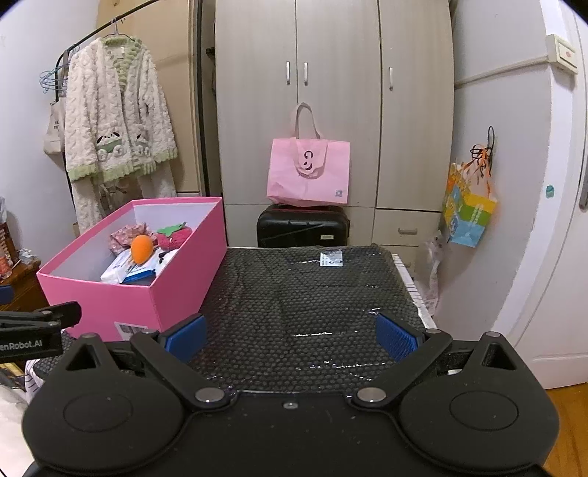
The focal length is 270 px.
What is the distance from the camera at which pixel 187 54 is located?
1.001m

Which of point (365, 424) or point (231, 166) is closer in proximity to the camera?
point (365, 424)

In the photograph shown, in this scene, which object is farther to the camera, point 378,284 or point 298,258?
point 298,258

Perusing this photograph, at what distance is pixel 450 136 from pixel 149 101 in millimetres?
1376

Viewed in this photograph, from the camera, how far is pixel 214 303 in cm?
38.8

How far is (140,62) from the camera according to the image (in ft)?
2.847

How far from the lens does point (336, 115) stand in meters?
1.026

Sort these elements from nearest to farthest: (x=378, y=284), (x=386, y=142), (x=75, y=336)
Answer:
(x=75, y=336) < (x=378, y=284) < (x=386, y=142)

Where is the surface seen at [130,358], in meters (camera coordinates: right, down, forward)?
(-0.051, 0.034, 0.073)

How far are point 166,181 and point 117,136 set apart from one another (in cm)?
43.2

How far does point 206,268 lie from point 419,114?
3.596 feet

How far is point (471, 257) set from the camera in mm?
880

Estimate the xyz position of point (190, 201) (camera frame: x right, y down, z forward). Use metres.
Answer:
(-0.187, -0.098, 0.487)

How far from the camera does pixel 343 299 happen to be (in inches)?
15.60

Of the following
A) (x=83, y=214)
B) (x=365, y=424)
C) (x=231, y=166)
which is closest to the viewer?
(x=365, y=424)

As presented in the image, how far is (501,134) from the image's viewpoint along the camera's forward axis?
632mm

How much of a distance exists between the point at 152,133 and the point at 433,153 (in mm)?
1294

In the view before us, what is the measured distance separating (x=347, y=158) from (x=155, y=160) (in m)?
0.854

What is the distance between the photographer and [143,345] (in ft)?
0.248

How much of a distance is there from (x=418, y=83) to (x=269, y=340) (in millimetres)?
1174

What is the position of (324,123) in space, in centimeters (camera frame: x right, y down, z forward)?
(14.4, -54.0, 104.7)

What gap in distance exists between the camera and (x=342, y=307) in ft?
1.250

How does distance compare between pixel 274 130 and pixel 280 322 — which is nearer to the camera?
pixel 280 322
